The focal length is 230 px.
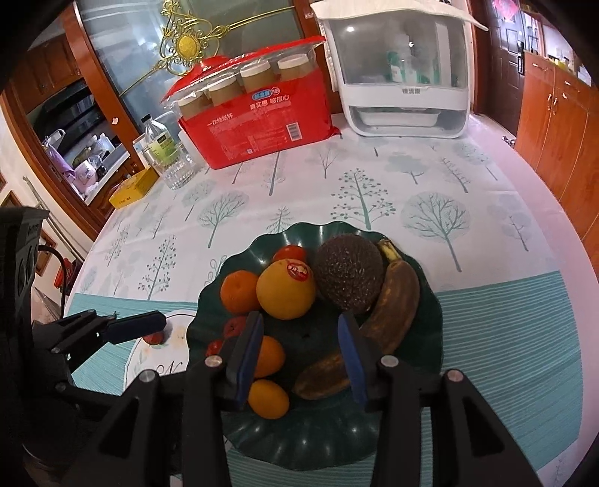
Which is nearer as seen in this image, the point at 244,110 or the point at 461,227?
the point at 461,227

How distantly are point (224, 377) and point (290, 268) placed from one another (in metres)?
0.124

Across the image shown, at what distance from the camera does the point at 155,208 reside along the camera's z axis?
45.8 cm

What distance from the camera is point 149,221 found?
1.416 ft

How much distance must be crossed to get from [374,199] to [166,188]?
1.687ft

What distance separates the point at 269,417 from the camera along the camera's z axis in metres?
0.149

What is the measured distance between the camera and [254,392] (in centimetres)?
15.8

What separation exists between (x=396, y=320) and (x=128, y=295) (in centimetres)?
40.4

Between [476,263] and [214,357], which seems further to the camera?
[476,263]

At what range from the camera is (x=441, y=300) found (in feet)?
0.626

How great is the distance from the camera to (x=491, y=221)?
0.218m

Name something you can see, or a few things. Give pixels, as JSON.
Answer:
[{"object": "little red fruit", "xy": [154, 338]}]

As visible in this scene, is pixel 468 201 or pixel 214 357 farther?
pixel 468 201

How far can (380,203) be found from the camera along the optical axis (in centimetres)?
28.1

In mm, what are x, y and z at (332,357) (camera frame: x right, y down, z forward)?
(24, 75, 159)

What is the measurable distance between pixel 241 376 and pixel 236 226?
0.282m

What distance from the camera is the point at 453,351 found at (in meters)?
0.160

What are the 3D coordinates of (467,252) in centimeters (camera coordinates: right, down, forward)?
(18.8, -0.6, 20.8)
